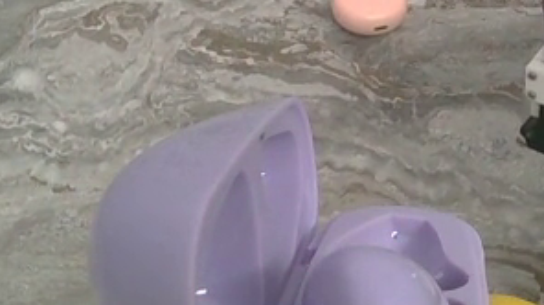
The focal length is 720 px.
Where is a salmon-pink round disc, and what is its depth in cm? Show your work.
Pixel: (370, 2)
Opposite edges: (333, 4), (407, 4)
Apparent size = 407 − 333 = 74 px
True size ≈ 4.7 cm
Depth = focal length × true size / apparent size = 720 × 4.7 / 74 = 45.7 cm
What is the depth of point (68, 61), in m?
0.436
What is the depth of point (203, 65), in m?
0.437
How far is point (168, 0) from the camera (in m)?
0.481
